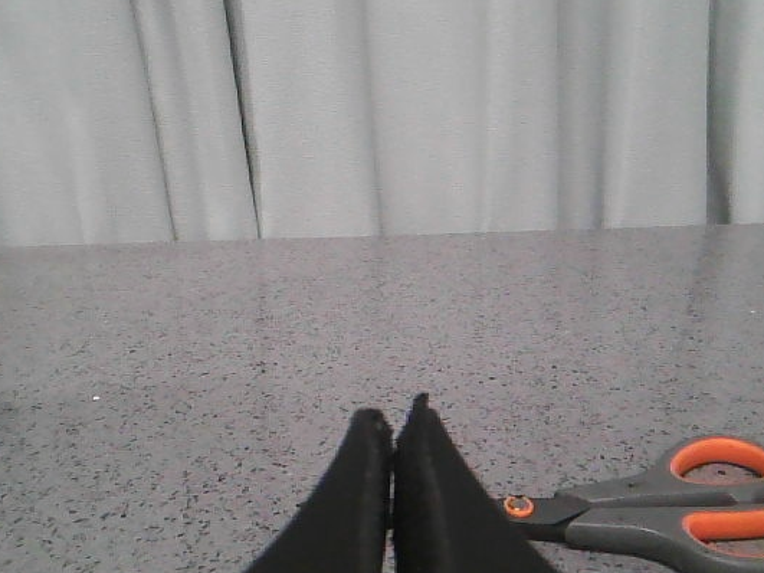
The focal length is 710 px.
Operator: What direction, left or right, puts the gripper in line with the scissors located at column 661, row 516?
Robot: Right, as far as I can tell.
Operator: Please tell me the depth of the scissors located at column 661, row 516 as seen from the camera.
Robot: It's roughly 9.8 inches from the lens.
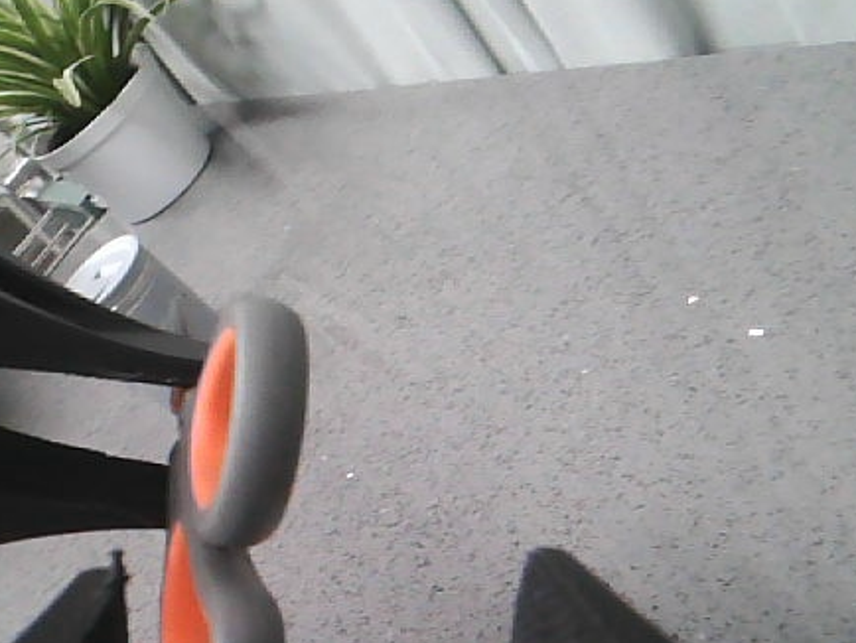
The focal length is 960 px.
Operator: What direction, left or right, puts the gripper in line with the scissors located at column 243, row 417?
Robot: Left, as far as I can tell.
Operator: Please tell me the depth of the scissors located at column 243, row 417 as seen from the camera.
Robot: It's roughly 5.6 inches from the lens.
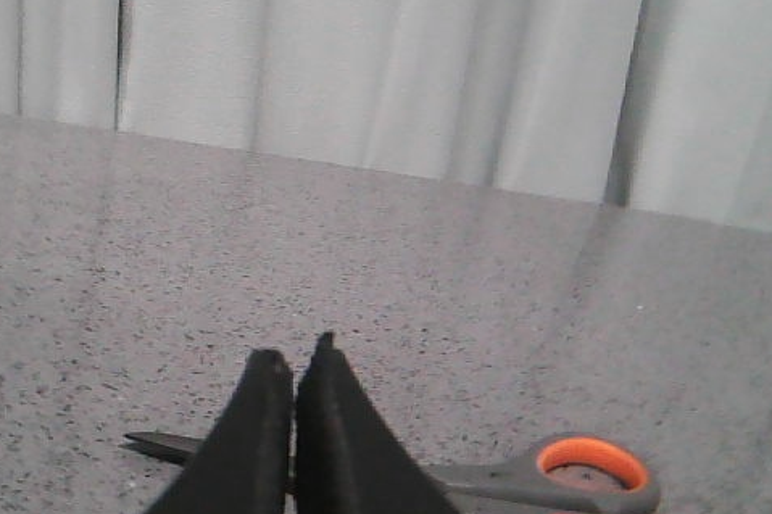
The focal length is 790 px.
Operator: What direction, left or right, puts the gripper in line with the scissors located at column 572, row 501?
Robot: Right, as far as I can tell.
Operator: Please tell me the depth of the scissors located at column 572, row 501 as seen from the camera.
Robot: It's roughly 10.5 inches from the lens.
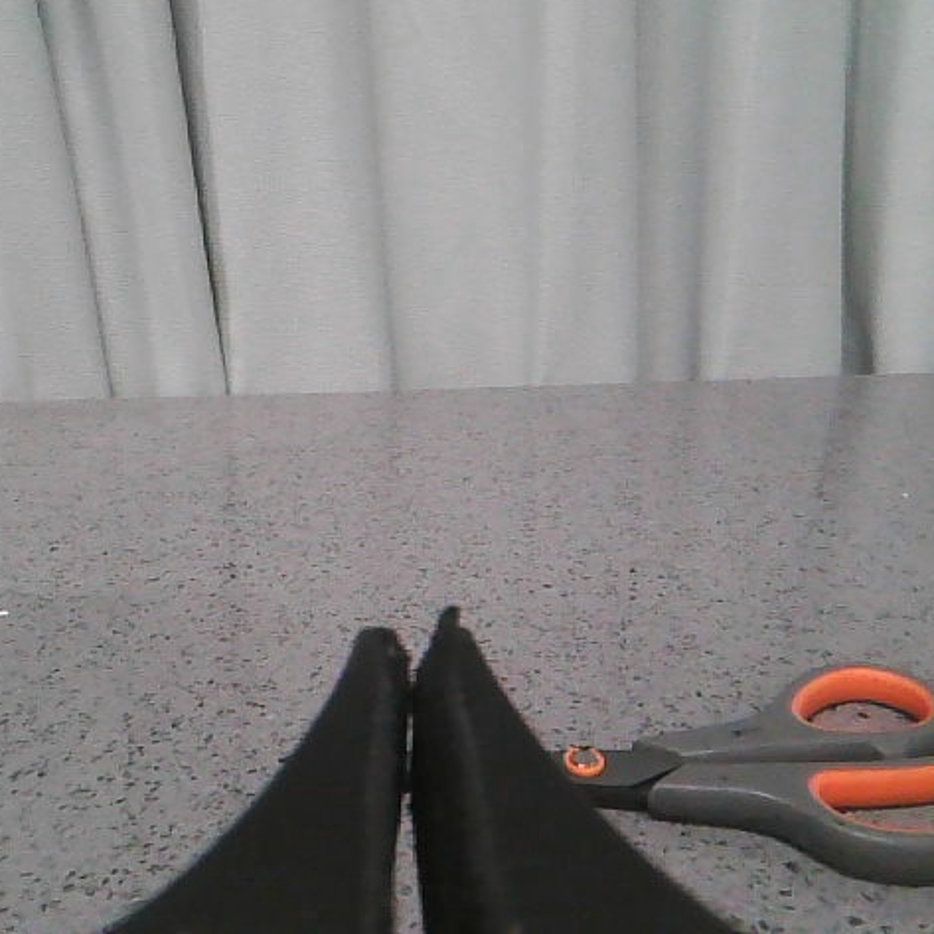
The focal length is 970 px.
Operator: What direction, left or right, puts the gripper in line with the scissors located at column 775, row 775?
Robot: Right, as far as I can tell.
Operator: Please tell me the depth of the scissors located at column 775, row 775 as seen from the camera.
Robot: It's roughly 9.8 inches from the lens.
